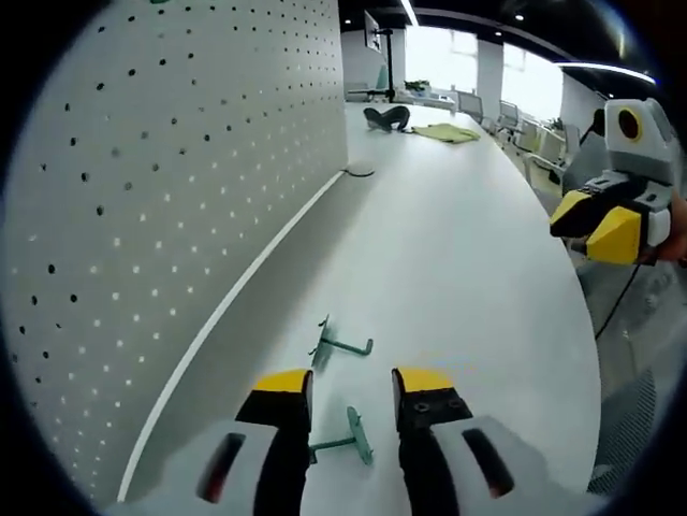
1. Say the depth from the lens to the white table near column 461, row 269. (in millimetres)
228 millimetres
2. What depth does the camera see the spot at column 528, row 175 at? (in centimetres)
92.0 centimetres
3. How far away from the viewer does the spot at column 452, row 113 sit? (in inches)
47.1 inches
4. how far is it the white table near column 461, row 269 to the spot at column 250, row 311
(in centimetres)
22.4 centimetres
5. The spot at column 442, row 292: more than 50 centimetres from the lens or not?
no
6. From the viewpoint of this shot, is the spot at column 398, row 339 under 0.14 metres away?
no
